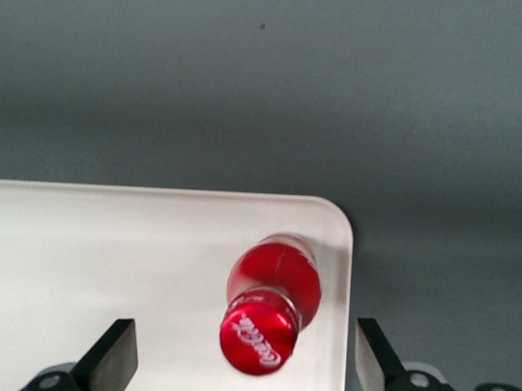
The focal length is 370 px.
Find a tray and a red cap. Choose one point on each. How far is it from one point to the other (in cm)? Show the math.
Tray: pixel (55, 261), depth ≈ 32.3 cm
Red cap: pixel (259, 327), depth ≈ 14.7 cm
Difference across the image ≈ 18.1 cm
Depth difference = 32.3 - 14.7 = 17.6 cm
Total distance = √(difference across the image² + depth difference²) = √(18.1² + 17.6²) = 25.2 cm
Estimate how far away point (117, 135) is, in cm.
32.5
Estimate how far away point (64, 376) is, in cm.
10.0
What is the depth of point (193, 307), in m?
0.315
